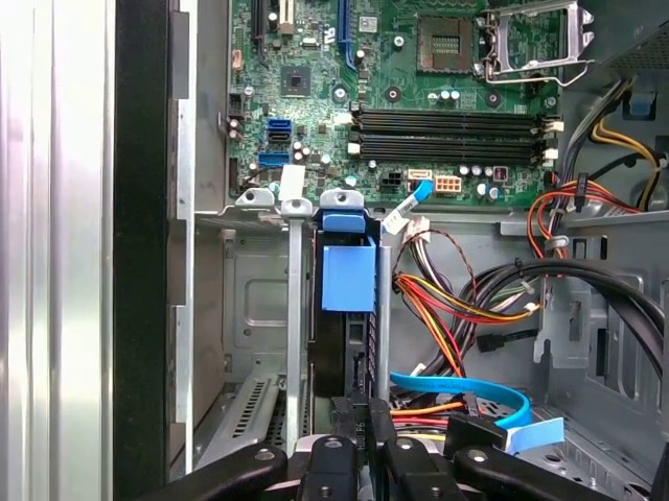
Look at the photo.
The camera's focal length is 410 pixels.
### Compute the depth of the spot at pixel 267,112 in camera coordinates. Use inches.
11.9

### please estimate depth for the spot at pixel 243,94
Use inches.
11.6

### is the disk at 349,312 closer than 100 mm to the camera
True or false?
false

